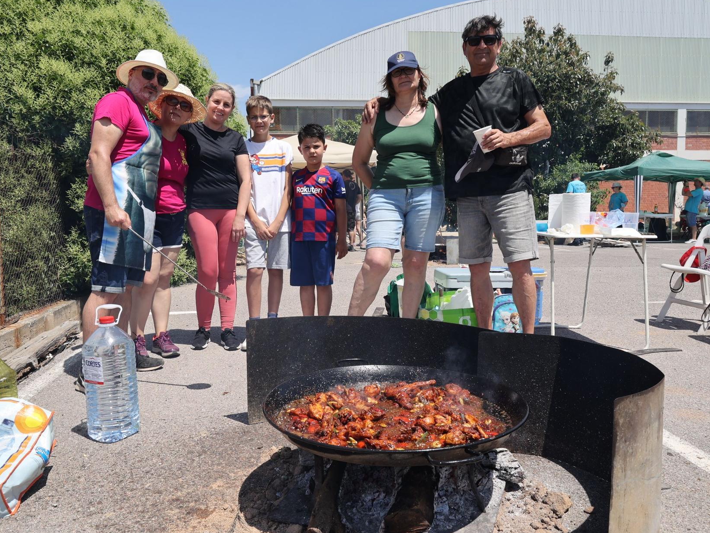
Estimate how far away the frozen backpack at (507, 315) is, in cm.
475.4
